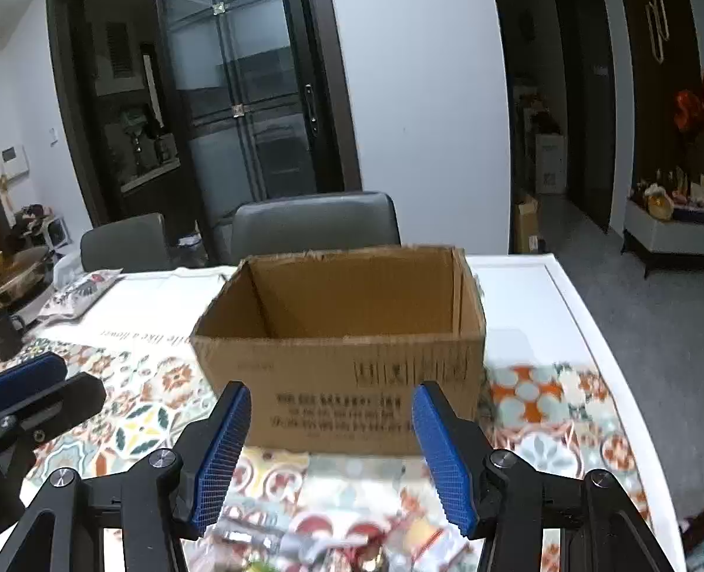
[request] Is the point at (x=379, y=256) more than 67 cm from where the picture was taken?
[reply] no
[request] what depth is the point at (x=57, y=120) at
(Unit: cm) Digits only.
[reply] 137
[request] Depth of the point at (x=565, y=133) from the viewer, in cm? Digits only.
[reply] 278
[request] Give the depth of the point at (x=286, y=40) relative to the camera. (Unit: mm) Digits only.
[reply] 1217
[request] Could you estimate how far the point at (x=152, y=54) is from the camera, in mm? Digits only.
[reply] 2698
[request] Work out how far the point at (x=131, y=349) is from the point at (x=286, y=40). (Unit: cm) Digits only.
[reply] 131
